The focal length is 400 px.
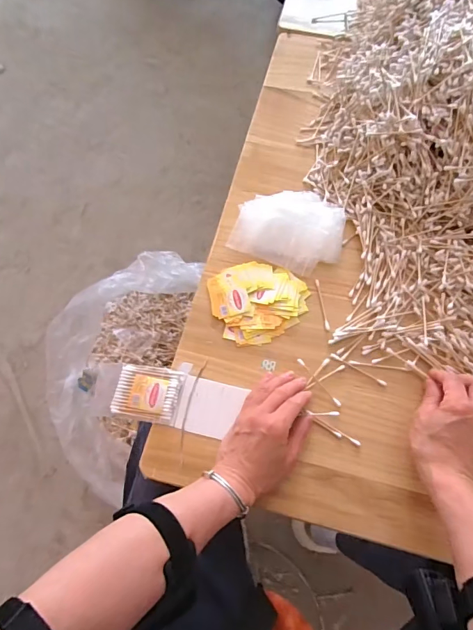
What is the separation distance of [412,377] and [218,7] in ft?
5.668

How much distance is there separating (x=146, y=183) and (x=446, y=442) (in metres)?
1.143

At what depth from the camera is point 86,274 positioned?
118.6 centimetres

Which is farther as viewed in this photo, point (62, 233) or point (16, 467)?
point (62, 233)

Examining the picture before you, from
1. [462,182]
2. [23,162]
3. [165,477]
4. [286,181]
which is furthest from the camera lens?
[23,162]

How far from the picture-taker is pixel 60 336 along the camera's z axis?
857mm

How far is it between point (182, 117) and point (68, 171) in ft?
1.417

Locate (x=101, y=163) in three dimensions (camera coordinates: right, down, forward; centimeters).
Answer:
(-45.9, -51.4, 136.2)

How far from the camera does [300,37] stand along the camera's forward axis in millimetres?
717

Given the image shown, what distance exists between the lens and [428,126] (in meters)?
0.523

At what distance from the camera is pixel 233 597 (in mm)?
426

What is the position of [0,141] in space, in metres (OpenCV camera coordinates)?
(-0.901, -0.662, 1.532)

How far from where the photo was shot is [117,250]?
123.9 centimetres

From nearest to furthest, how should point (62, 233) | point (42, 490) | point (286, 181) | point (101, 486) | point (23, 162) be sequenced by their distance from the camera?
1. point (286, 181)
2. point (101, 486)
3. point (42, 490)
4. point (62, 233)
5. point (23, 162)

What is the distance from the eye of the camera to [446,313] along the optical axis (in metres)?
0.490

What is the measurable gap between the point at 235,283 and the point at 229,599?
0.356 m

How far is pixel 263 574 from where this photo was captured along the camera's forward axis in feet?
2.803

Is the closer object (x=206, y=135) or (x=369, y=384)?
(x=369, y=384)

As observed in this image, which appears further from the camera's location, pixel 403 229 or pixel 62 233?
pixel 62 233

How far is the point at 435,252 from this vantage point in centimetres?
51.9

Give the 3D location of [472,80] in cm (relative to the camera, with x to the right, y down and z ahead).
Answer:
(28.9, -28.7, 49.1)

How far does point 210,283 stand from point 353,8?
0.642 meters

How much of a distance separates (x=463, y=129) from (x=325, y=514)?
1.599 ft
